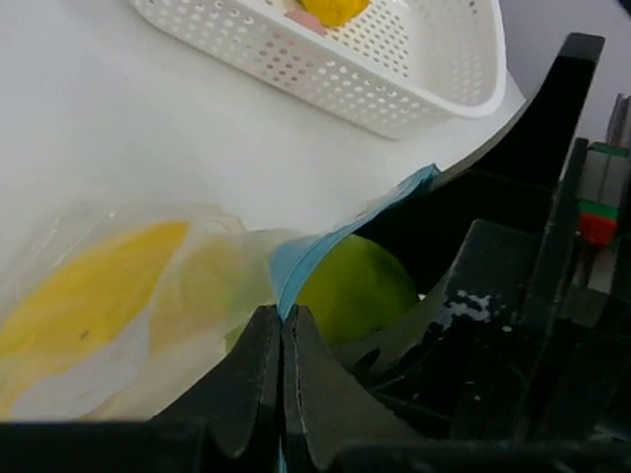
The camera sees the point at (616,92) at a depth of 67 centimeters.
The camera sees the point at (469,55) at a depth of 58 centimeters.
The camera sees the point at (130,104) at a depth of 42 centimeters.
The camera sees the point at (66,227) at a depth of 36 centimeters.
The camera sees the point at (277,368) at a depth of 10 centimeters.
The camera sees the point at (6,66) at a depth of 38 centimeters.
